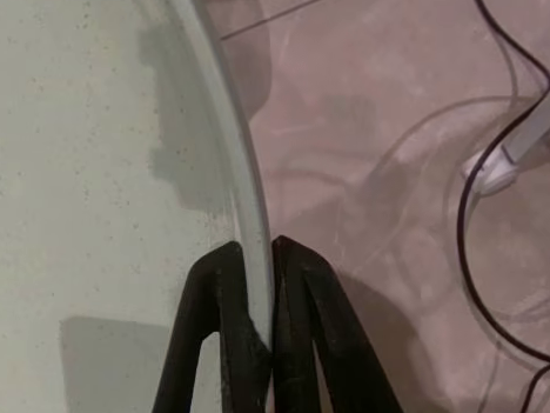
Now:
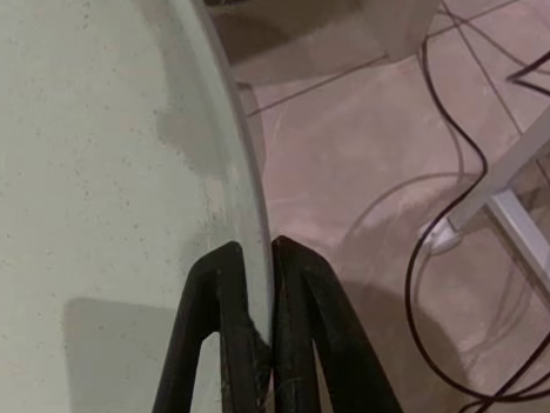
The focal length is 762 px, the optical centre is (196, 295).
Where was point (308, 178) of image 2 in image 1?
[325, 102]
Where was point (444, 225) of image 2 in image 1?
[498, 156]
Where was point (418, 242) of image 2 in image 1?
[467, 178]
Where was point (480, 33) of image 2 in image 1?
out of view
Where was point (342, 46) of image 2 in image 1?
out of view
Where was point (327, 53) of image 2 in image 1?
out of view
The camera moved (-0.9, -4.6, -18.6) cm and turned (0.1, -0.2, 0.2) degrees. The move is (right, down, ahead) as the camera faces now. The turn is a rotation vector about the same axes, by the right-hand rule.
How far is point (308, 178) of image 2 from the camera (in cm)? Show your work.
Match in image 1: (325, 102)
Lens distortion: small
With the camera's turn undone = (325, 102) rotated by (-0.1, 0.2, -0.2) degrees = (327, 103)
Disparity in y = 103 - 178 = -75 px
Pixels from centre = 103 - 295 = -192 px
Depth = (focal length × move down - pixels from centre × move ahead) / disparity = (762 × (-4.6) - (-192) × (-18.6)) / (-75) = (-3505.2 - 3571.2) / (-75) = -7076.4 / (-75) = 94.4 cm
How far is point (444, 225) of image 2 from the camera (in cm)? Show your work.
Match in image 1: (498, 156)
Lens distortion: small
With the camera's turn undone = (498, 156) rotated by (-0.1, 0.2, -0.2) degrees = (500, 156)
Disparity in y = 156 - 225 = -69 px
Pixels from centre = 156 - 295 = -139 px
Depth = (focal length × move down - pixels from centre × move ahead) / disparity = (762 × (-4.6) - (-139) × (-18.6)) / (-69) = (-3505.2 - 2585.4) / (-69) = -6090.6 / (-69) = 88.3 cm
